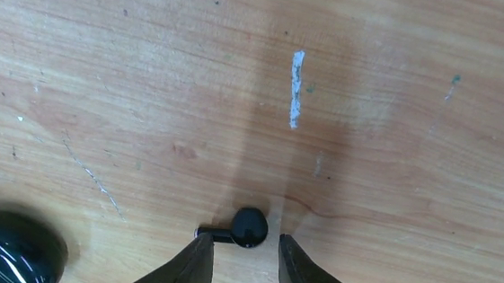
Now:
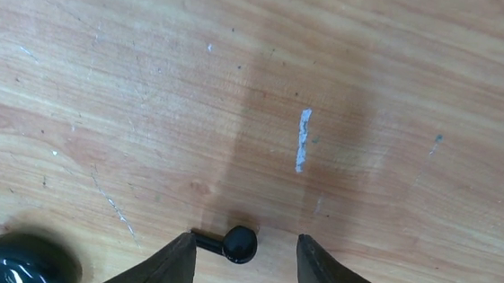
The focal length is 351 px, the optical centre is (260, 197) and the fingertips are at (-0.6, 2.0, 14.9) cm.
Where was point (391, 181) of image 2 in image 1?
[400, 135]
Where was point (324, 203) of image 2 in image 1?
[324, 163]
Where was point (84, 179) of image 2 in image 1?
[57, 147]
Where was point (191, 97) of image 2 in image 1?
[165, 43]
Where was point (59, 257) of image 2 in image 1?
[41, 235]
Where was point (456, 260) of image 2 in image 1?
[475, 223]
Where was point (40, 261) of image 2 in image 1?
[21, 241]
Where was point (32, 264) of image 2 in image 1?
[12, 244]
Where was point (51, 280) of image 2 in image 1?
[34, 261]
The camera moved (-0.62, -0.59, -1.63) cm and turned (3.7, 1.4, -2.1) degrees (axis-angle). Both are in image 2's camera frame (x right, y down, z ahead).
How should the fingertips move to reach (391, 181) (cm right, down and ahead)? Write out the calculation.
Match in image 1: (400, 135)
Lens distortion: small, but the shift is too small to rely on once the turn is undone
Depth ≈ 14.2 cm
Right of the camera = (x - centre x) * depth / focal length = (391 - 260) * 14.2 / 351 = 5.3 cm
Down from the camera = (y - centre y) * depth / focal length = (181 - 197) * 14.2 / 351 = -0.6 cm
Offset = (right, down, depth) - fingertips = (5.3, -0.6, 14.2) - (-0.6, 2.0, 14.9) = (5.9, -2.6, -0.7) cm
Would closing now pinch that exact spot? no
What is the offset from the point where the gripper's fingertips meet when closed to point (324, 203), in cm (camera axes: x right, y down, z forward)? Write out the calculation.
Match in image 1: (324, 163)
Lens distortion: small
With the camera's turn undone = (324, 163) rotated by (-3.7, -1.4, 2.1) degrees = (316, 188)
Disparity in y = 188 - 203 = -15 px
Pixels from centre = 188 - 197 = -9 px
Depth = (focal length * move down - pixels from centre * move ahead) / disparity = (351 * (-0.59) - (-9) * (-1.63)) / (-15) = (-207.09 - 14.67) / (-15) = -221.76 / (-15) = 14.8 cm
Right of the camera = (x - centre x) * depth / focal length = (324 - 260) * 14.8 / 351 = 2.7 cm
Down from the camera = (y - centre y) * depth / focal length = (203 - 197) * 14.8 / 351 = 0.3 cm
Offset = (right, down, depth) - fingertips = (2.7, 0.3, 14.8) - (-0.6, 2.0, 14.9) = (3.3, -1.7, -0.1) cm
Would closing now pinch that exact spot? maybe
